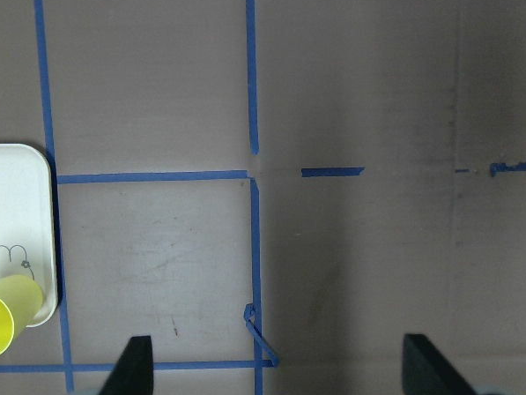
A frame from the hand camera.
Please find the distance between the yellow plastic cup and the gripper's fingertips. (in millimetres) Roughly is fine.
approx 442mm
